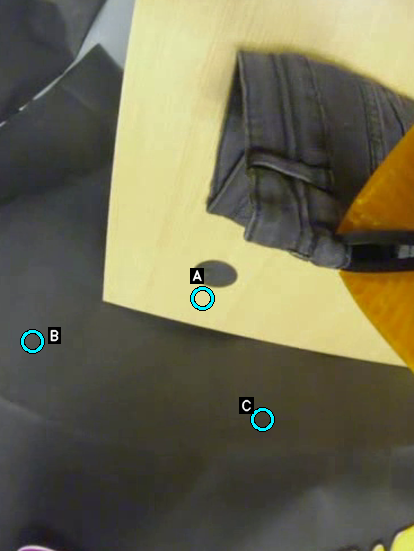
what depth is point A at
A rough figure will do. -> ~489 mm
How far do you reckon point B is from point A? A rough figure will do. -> ~278 mm
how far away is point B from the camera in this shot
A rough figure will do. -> ~449 mm
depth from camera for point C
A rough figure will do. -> ~488 mm
